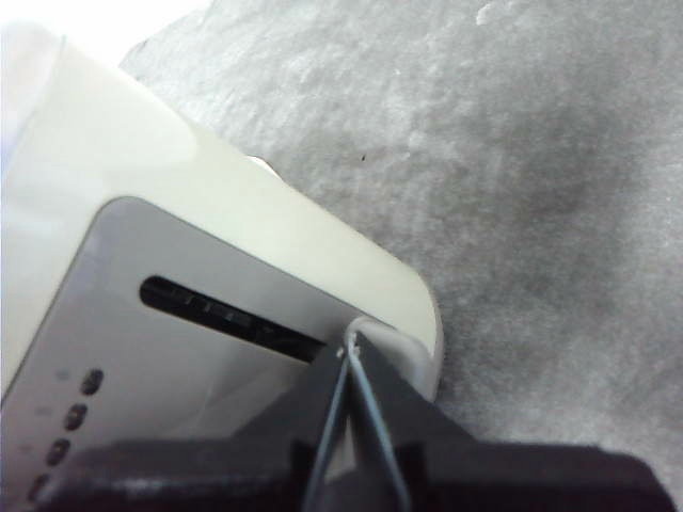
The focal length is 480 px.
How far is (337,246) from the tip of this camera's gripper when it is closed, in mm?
39

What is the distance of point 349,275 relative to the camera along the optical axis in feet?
0.47

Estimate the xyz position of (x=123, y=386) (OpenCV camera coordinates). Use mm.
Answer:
(-48, 28, 103)

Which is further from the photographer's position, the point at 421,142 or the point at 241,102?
the point at 241,102

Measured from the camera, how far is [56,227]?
0.300 feet

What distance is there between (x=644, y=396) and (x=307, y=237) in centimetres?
11.7

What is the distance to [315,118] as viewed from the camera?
0.34 m

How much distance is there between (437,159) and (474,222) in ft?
0.16

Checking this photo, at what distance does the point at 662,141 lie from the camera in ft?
0.59

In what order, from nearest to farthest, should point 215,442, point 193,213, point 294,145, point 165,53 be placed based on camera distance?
point 215,442 < point 193,213 < point 294,145 < point 165,53

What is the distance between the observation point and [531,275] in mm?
192

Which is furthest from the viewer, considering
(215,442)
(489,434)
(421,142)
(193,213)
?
(421,142)

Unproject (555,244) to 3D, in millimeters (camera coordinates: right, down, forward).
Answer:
(81, -4, 191)

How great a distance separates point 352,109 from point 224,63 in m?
0.24

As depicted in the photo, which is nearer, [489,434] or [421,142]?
[489,434]

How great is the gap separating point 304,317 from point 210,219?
0.04 m

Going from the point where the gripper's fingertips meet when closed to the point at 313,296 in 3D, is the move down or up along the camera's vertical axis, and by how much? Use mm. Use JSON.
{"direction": "up", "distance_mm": 18}

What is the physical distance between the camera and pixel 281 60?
0.41 m

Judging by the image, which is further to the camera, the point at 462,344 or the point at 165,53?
the point at 165,53

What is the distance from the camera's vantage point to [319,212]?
0.475 ft

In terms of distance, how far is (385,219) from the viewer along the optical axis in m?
0.26

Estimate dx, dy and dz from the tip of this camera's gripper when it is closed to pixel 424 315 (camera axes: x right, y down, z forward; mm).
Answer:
(25, -8, 47)

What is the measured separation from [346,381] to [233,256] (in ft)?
0.13

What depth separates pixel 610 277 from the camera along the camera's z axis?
0.567 ft

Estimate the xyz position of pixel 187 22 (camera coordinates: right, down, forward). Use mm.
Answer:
(-210, -299, 623)

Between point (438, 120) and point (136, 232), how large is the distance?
19.7 cm

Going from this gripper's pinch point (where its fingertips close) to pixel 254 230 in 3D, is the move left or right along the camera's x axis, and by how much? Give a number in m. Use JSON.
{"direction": "left", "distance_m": 0.025}
